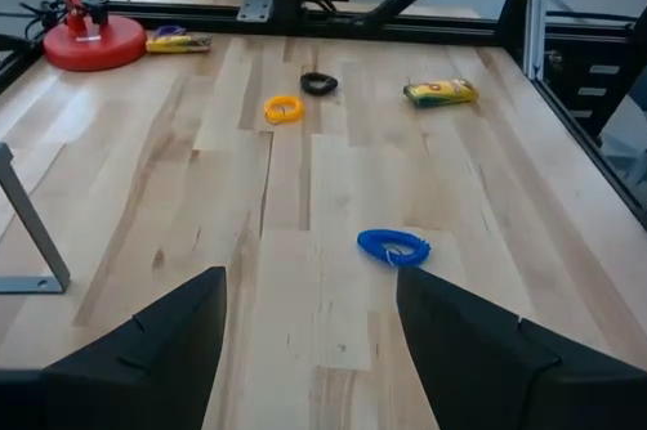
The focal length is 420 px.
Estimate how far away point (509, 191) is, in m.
0.424
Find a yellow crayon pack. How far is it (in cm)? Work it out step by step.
Position in the image: (438, 93)
Edge pixels: (407, 97), (475, 89)
Size in pixels = √((475 - 407)² + (97 - 89)²) = 68 px
True size ≈ 9.3 cm
Depth = focal length · true size / size in pixels = 420 · 9.3 / 68 = 57.4 cm
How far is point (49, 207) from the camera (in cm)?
39.0
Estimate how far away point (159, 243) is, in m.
0.362
